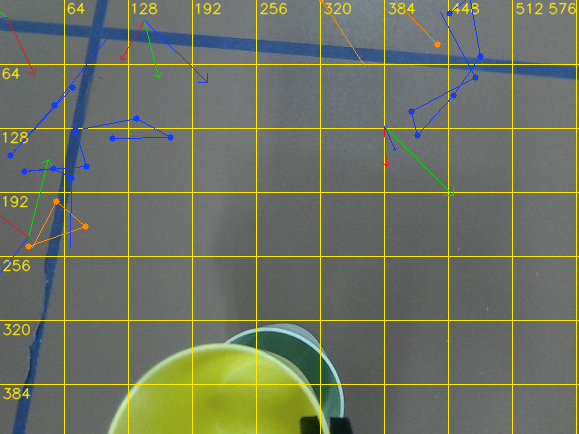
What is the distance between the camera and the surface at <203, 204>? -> About 322 mm.
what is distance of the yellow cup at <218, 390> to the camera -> About 208 mm.
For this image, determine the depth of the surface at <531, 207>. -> About 300 mm.
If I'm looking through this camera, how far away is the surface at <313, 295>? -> About 307 mm.
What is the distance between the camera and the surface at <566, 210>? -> About 298 mm.
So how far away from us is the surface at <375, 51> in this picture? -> About 323 mm.
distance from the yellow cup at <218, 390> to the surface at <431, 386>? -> About 163 mm.
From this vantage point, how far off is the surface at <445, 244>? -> About 303 mm.
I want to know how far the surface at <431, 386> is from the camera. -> About 293 mm.
